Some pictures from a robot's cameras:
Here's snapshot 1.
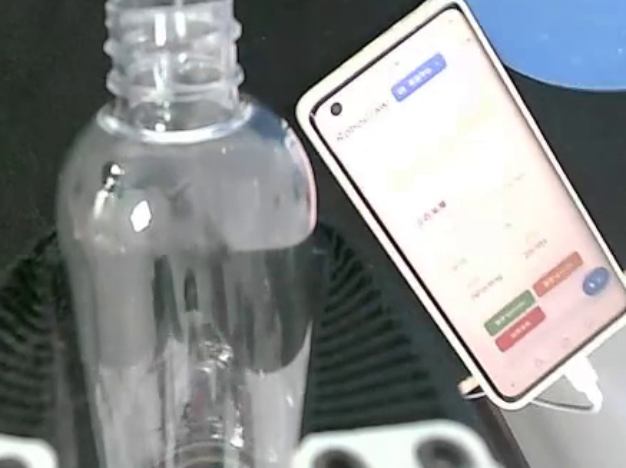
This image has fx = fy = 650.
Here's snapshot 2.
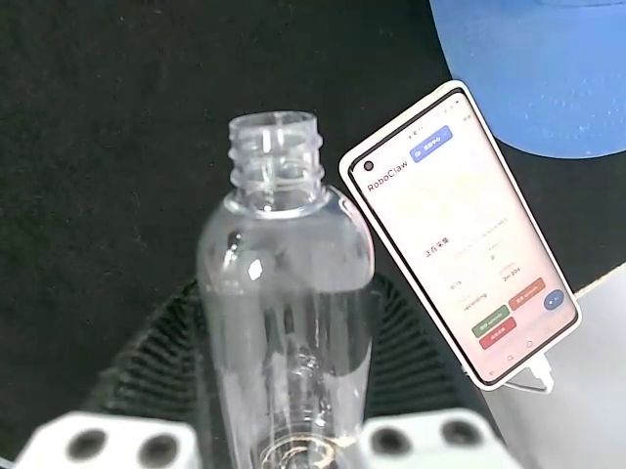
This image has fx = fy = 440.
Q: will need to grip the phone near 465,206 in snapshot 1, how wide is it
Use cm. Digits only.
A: 7.5
